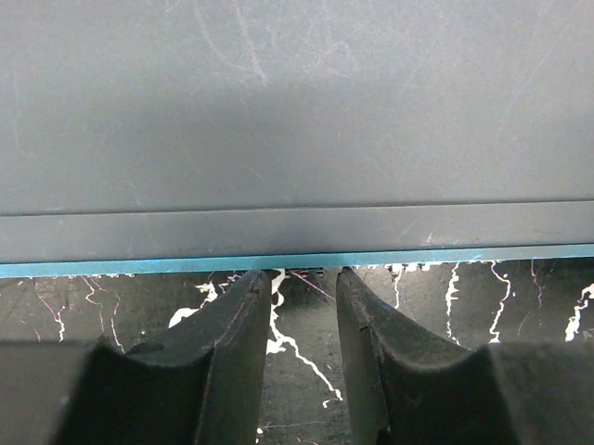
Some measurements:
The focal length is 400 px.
Given the surface at (431,110) and the surface at (529,319), the farther one from the lens is the surface at (529,319).
Seen from the camera, the surface at (198,25) lies at a depth of 11.5 cm.
Along the camera's viewing axis, the surface at (562,326) is 19.3 cm out.
The z-distance from the camera to the surface at (355,208) is 12.9 cm.
